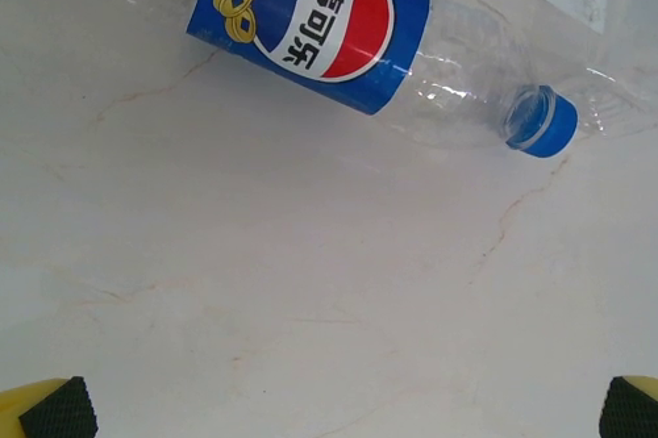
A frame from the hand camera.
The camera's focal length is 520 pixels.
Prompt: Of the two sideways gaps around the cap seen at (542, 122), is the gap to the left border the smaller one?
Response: no

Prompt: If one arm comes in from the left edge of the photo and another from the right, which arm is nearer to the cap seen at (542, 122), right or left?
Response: right

